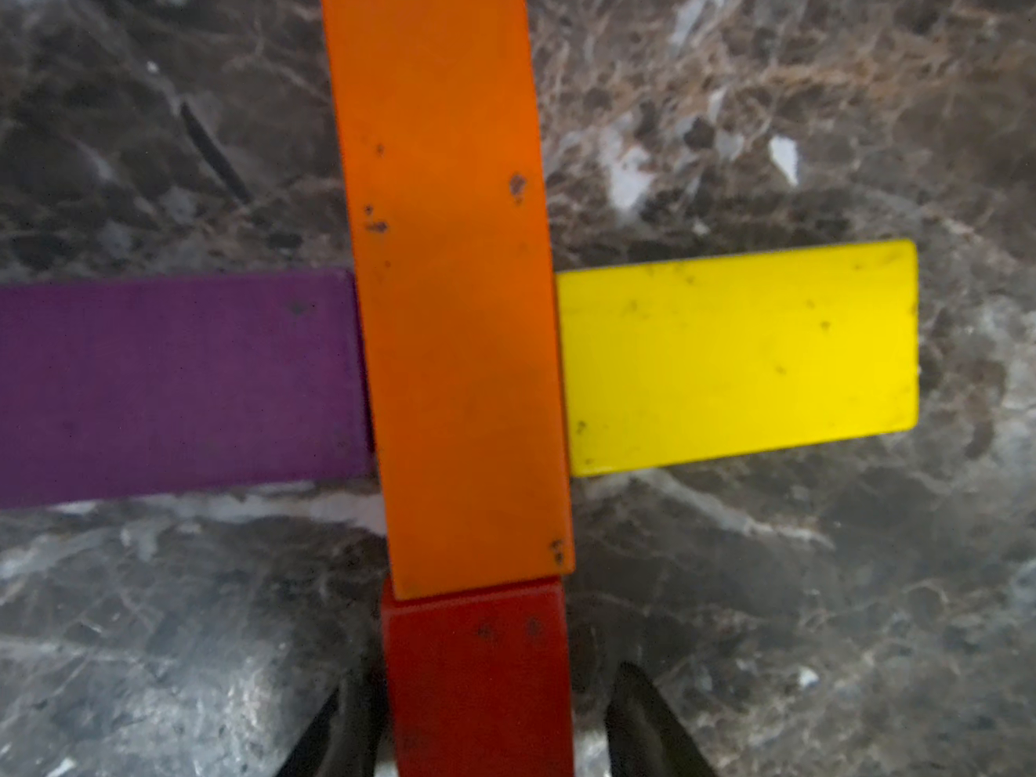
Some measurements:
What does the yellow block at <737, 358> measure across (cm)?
~3.0 cm.
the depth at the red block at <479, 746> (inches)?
~3.3 in.
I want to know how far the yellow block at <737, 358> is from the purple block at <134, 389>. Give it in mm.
~89 mm.
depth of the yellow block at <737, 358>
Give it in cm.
~8.3 cm.
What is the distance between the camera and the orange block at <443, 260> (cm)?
~7.7 cm.
